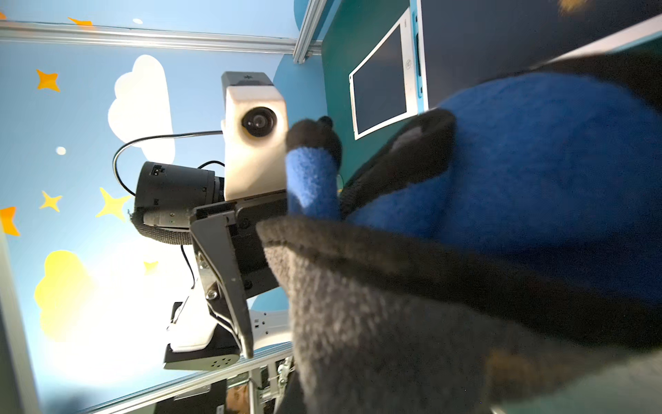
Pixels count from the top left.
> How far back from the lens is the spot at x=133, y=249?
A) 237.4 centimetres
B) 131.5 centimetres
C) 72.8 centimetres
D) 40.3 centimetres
C) 72.8 centimetres
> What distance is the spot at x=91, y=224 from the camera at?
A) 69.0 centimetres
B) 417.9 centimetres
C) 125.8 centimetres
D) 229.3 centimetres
A) 69.0 centimetres
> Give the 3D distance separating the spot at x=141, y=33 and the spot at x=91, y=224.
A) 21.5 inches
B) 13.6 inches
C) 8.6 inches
A) 21.5 inches
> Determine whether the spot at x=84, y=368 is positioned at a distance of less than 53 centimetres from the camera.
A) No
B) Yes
A) No
